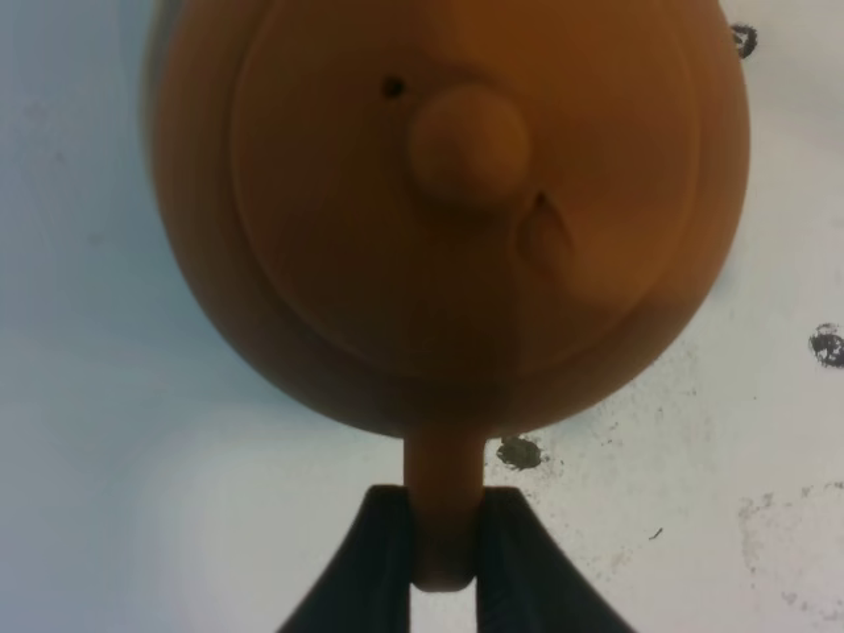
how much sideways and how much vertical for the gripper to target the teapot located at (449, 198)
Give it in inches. left by 0.0 inches; up by 2.0 inches
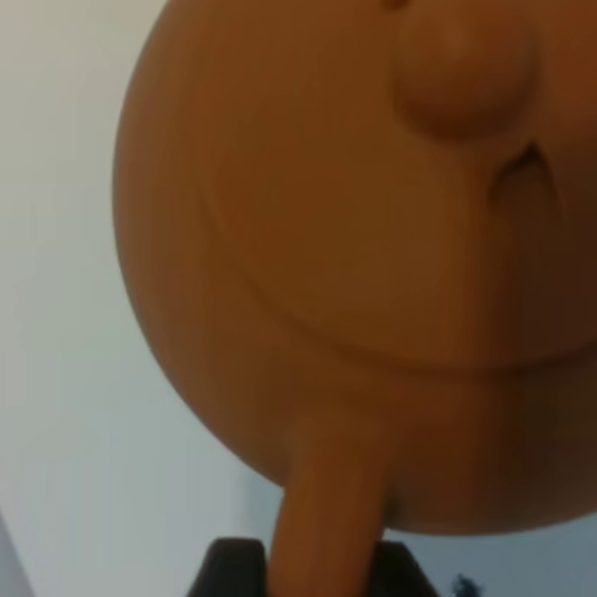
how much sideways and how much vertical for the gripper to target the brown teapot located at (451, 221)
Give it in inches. right by 0.5 inches; up by 1.8 inches
